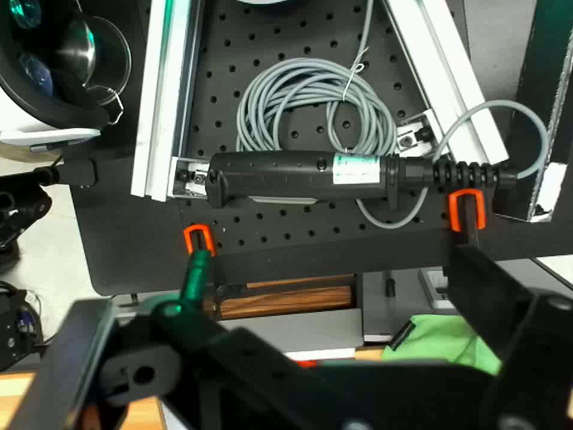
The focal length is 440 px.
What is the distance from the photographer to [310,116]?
0.438 metres

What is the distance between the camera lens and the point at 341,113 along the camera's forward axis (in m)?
0.433

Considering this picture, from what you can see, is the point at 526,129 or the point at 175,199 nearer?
the point at 526,129

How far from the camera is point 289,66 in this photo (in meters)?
0.419

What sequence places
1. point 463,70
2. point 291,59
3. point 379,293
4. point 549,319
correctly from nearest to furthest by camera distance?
1. point 549,319
2. point 463,70
3. point 291,59
4. point 379,293

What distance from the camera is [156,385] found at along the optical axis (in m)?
0.112

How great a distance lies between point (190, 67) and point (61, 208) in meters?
1.129

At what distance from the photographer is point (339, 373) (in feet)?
0.299

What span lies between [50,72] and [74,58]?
0.050 m

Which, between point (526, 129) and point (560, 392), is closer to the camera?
point (560, 392)

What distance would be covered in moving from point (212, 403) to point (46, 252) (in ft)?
5.039

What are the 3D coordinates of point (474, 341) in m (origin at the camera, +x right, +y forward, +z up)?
(0.239, 0.576, -0.162)

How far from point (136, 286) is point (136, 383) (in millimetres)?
446

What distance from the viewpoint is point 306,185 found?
39.1 cm

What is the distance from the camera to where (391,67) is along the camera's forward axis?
41.2 centimetres

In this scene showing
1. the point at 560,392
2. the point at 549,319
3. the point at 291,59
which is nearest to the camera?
the point at 560,392

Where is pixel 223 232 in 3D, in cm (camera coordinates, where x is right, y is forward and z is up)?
(-6.9, 47.3, -1.9)

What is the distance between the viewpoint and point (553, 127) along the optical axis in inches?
14.71

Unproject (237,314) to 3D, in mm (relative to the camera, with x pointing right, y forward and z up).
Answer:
(-100, 888, -203)

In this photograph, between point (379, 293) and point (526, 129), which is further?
point (379, 293)

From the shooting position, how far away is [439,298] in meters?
0.705

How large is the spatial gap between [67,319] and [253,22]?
392mm

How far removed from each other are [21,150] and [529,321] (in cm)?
48.0
